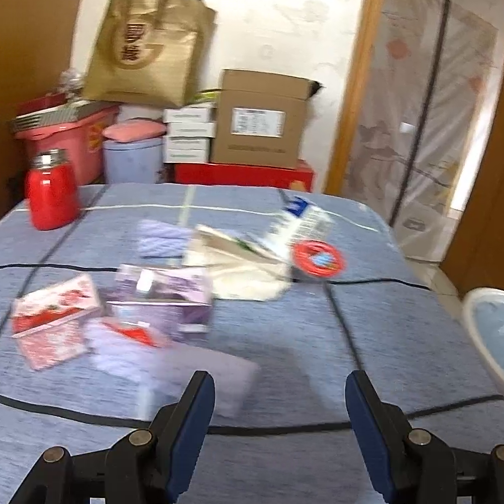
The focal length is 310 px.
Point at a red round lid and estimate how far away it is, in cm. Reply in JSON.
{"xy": [316, 258], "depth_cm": 27.3}
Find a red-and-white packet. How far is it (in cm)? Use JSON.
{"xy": [52, 321], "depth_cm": 16.9}
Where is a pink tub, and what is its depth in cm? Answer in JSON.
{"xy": [60, 141], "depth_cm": 55.3}
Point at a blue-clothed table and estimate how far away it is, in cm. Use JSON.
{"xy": [286, 472], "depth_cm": 15.6}
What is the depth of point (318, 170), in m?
0.991
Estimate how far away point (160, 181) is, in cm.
79.7
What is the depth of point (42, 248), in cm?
28.7
